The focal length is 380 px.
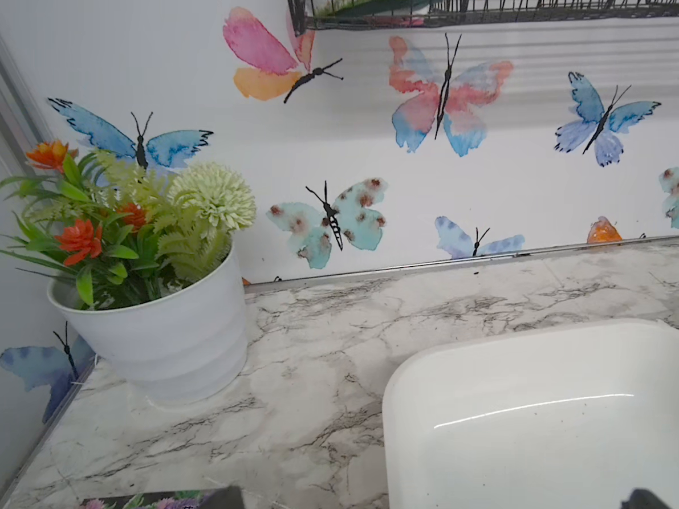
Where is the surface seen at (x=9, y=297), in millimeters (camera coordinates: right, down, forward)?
(-296, 40, 427)

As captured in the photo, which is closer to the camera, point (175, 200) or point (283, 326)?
point (175, 200)

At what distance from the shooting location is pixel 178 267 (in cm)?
33.5

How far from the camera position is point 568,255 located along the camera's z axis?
47.0cm

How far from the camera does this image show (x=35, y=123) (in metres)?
0.46

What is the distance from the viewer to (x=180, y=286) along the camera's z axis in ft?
1.13

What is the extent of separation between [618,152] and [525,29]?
19.9 centimetres

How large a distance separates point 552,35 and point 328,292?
37.3cm

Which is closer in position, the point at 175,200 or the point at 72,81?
the point at 175,200

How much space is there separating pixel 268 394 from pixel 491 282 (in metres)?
0.28

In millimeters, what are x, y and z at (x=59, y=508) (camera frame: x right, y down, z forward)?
(-193, 170, 307)

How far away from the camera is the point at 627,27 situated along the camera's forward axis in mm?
392

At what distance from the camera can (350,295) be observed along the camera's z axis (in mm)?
460

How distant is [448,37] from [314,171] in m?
0.20

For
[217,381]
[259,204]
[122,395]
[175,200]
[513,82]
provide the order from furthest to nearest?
1. [259,204]
2. [513,82]
3. [122,395]
4. [217,381]
5. [175,200]

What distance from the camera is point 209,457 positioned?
1.037 feet

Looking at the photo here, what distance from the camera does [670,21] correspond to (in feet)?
1.27

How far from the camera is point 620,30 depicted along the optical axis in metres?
0.39

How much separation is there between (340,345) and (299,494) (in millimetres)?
142

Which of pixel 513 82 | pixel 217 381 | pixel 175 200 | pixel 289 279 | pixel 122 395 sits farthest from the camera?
pixel 289 279

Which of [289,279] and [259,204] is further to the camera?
[289,279]

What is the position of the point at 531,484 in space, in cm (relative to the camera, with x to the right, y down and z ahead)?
(13.6, 15.3, 24.0)

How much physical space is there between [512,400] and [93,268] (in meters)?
0.32
